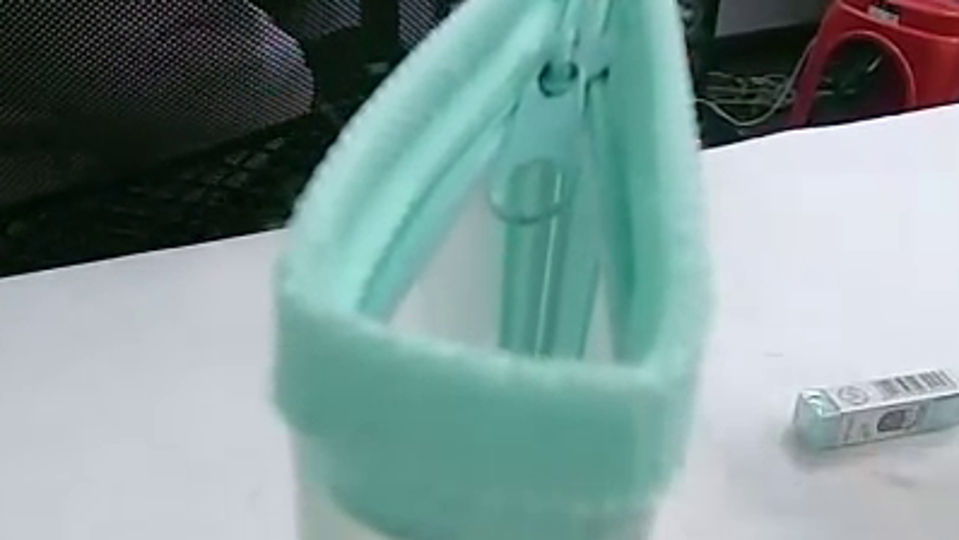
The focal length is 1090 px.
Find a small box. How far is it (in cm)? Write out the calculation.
Location: (916, 403)
Edge pixels: (878, 378), (887, 438)
Span in the image = sqrt((887 - 878)^2 + (438 - 378)^2) = 61 px
Real span ≈ 2.1 cm
Distance = focal length * real span / span in the image = 1090 * 2.1 / 61 = 37.5 cm
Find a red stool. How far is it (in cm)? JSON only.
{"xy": [938, 37], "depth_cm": 134.1}
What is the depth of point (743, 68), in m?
1.757
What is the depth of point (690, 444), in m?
0.383
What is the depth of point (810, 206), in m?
0.516
